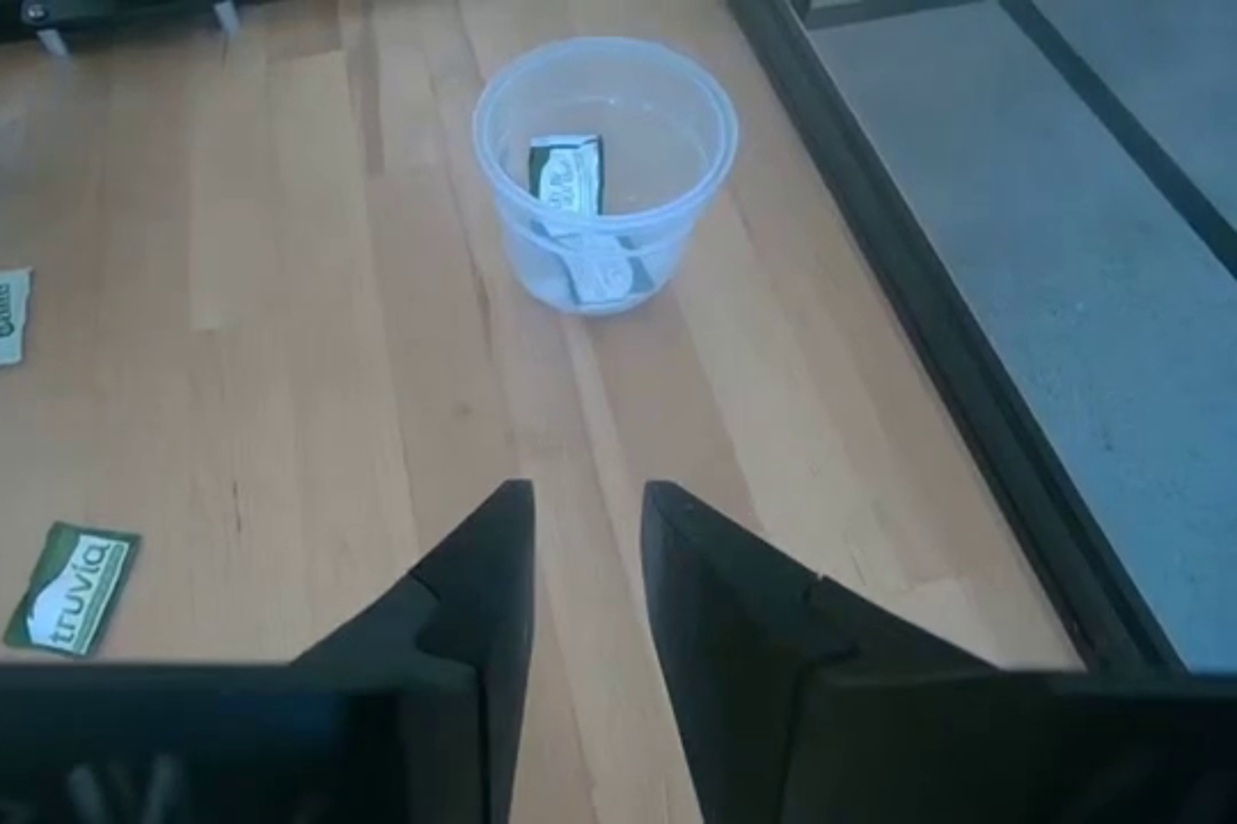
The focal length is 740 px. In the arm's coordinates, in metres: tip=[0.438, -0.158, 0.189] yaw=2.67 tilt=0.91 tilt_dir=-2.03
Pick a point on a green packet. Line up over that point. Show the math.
Green packet: pixel (62, 614)
Going straight down, the gripper lands at: (551, 734)
Error right in the picture: about -0.196 m
Error up in the picture: about 0.044 m
Picture right, in the arm's axes = (cos(yaw), sin(yaw)) = (cos(2.67), sin(2.67)) = (-0.891, 0.454)
Picture up, in the arm's axes = (-sin(yaw), cos(yaw)) = (-0.454, -0.891)
Move = error right * picture right + error up * picture up = -0.196 * (-0.891, 0.454) + 0.044 * (-0.454, -0.891) = (0.155, -0.128) m
Goal = tip + move = (0.438, -0.158) + (0.155, -0.128) = (0.593, -0.286) m
Length of the move = sqrt(0.155^2 + (-0.128)^2) = 0.201 m
Already lined up (within 0.02 m)? 0.201 >= 0.02, so no
